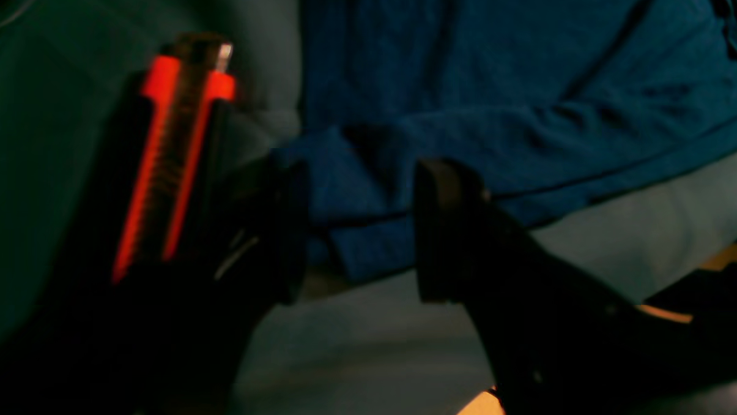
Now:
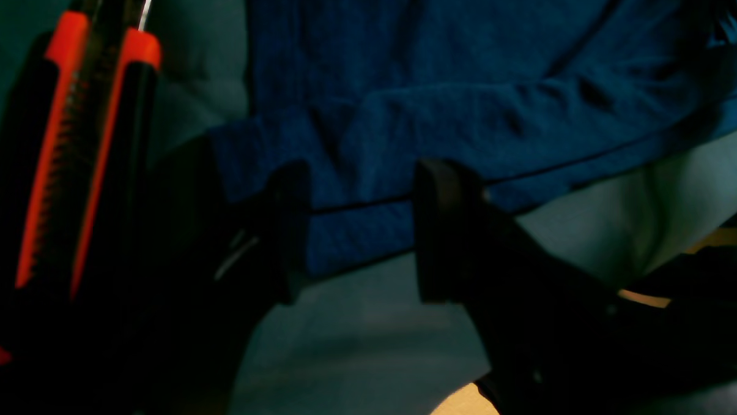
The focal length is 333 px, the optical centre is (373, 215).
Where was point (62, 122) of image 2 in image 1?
[157, 149]
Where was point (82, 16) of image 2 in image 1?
[174, 60]
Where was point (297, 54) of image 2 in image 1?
[341, 86]
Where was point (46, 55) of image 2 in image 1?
[142, 92]
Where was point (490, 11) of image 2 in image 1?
[510, 43]
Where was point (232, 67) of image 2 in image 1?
[287, 98]
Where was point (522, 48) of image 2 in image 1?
[540, 74]
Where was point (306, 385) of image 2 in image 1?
[345, 378]
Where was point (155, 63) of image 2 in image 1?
[230, 99]
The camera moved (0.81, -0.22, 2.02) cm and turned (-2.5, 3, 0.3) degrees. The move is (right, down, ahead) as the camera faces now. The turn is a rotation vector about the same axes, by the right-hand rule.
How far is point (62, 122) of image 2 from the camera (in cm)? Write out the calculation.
Match in image 1: (157, 149)
Lens distortion: small
Without the rotation = (157, 149) rotated by (2.5, -3, -0.3) degrees = (129, 132)
Disparity in x = 129 - 62 = 67 px
Pixels from centre = 129 - 373 = -244 px
Depth = (focal length × move right - pixels from centre × move ahead) / disparity = (333 × 0.81 - (-244) × 2.02) / 67 = (269.73 - (-492.88)) / 67 = 762.61 / 67 = 11.4 cm
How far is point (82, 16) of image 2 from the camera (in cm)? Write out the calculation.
Match in image 1: (174, 60)
Lens distortion: small
Without the rotation = (174, 60) rotated by (2.5, -3, -0.3) degrees = (144, 37)
Disparity in x = 144 - 82 = 62 px
Pixels from centre = 144 - 373 = -229 px
Depth = (focal length × move right - pixels from centre × move ahead) / disparity = (333 × 0.81 - (-229) × 2.02) / 62 = (269.73 - (-462.58)) / 62 = 732.31 / 62 = 11.8 cm
